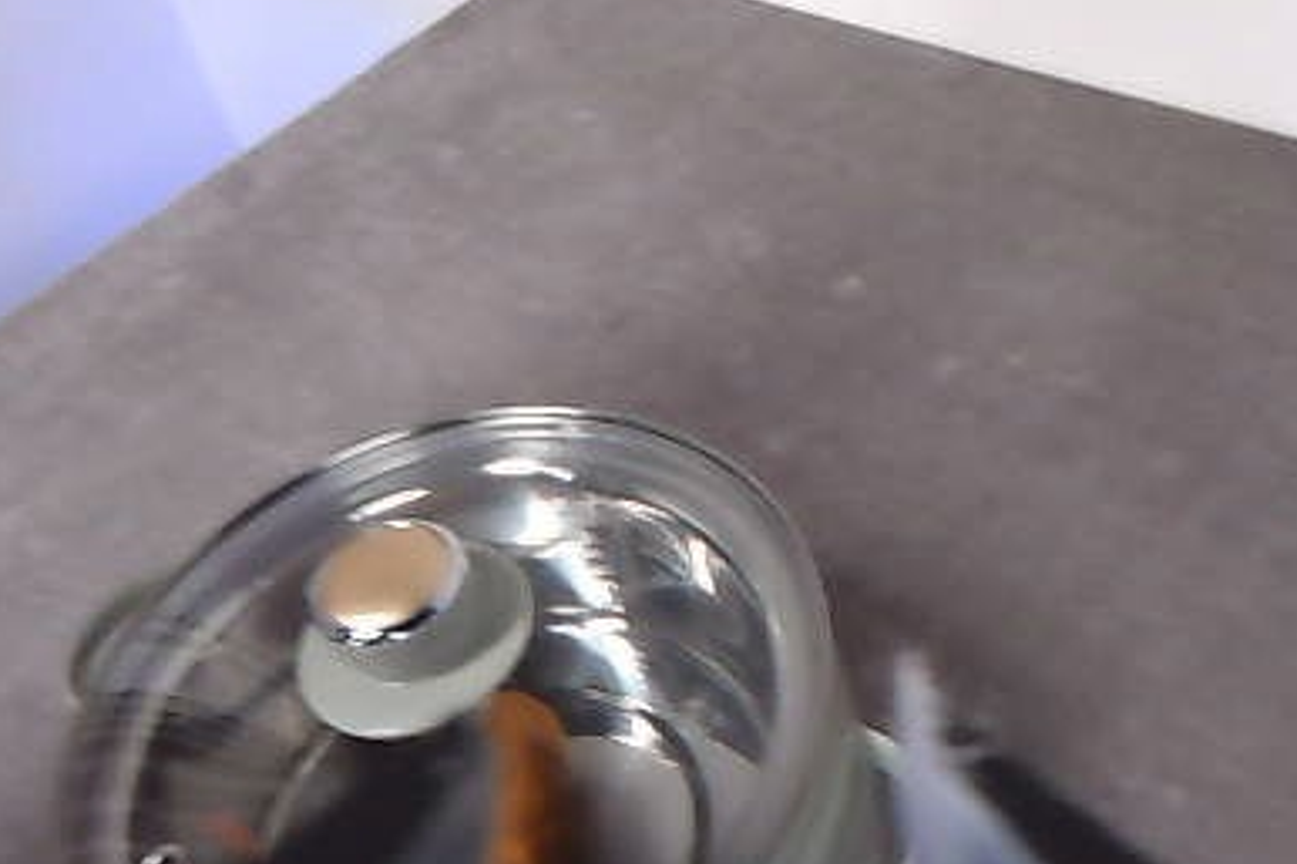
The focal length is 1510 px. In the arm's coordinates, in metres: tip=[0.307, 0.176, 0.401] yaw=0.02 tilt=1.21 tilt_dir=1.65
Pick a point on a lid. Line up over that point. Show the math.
Lid: at (646, 583)
Going straight down, the gripper lands: below the picture
Offset right in the picture: about -0.057 m
Offset up in the picture: about 0.280 m
Picture right, in the arm's axes = (cos(yaw), sin(yaw)) = (cos(0.02), sin(0.02)) = (1.000, 0.020)
Picture up, in the arm's axes = (-sin(yaw), cos(yaw)) = (-0.020, 1.000)
Move = offset right * picture right + offset up * picture up = -0.057 * (1.000, 0.020) + 0.280 * (-0.020, 1.000) = (-0.063, 0.279) m
New position = tip + move = (0.307, 0.176) + (-0.063, 0.279) = (0.244, 0.455) m
Length of the move = sqrt((-0.063)^2 + 0.279^2) = 0.286 m
Lined up to begin with (within 0.02 m)? 0.286 >= 0.02, so no
